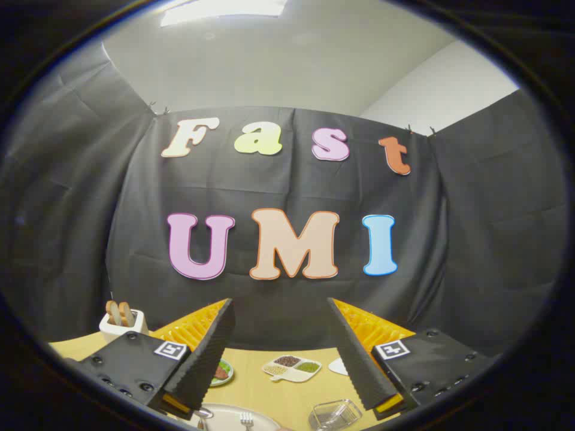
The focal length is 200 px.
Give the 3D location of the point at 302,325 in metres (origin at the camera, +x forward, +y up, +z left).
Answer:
(0.680, -0.511, -0.063)

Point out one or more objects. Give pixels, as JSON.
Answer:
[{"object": "wire cutlery holder", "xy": [335, 413]}, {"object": "pale plate", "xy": [226, 416]}, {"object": "white toaster", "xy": [123, 323]}]

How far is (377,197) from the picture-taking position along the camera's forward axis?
886 millimetres

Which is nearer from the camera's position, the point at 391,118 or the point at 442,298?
the point at 442,298

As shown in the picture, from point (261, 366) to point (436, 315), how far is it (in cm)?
89.8

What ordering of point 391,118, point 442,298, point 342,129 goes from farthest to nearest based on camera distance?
point 391,118
point 342,129
point 442,298

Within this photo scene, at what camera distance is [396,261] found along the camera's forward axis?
793 mm

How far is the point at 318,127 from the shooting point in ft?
3.296

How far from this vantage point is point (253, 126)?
0.971 meters

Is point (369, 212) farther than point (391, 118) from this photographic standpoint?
No

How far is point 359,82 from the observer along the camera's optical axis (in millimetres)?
2269

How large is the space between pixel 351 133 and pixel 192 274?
3.805 ft

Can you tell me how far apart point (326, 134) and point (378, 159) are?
321mm

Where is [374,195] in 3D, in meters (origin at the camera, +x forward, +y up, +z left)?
(0.888, 0.115, -0.424)

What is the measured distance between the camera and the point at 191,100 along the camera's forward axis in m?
2.285

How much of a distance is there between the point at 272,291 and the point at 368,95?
11.676 feet

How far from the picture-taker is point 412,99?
1.652 meters

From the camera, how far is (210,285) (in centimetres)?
70.9
